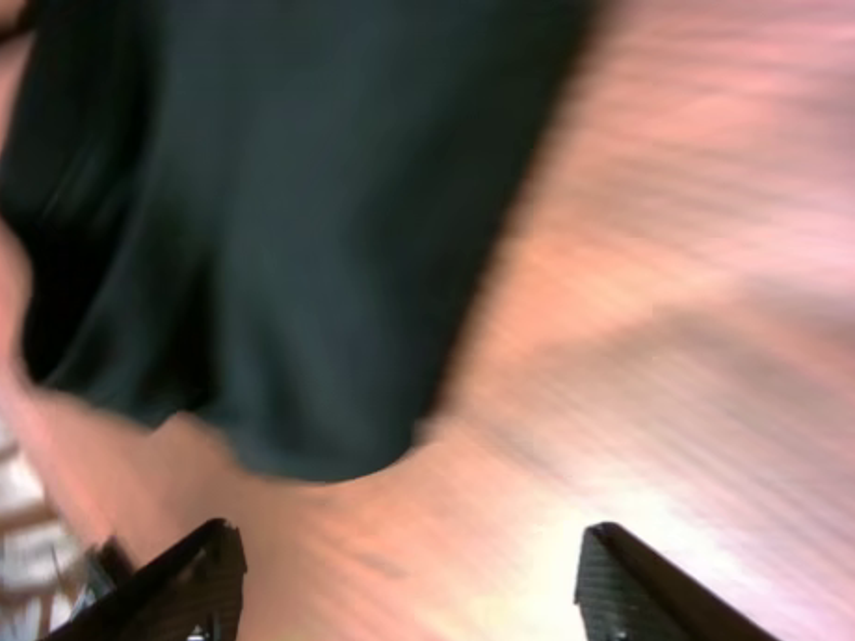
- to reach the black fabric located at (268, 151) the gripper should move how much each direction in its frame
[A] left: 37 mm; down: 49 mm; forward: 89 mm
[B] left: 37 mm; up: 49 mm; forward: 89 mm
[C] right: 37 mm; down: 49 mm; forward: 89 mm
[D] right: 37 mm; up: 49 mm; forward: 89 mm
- B
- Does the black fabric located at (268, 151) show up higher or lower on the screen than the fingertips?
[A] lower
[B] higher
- B
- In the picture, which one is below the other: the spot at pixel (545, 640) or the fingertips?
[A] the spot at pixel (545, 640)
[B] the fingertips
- A
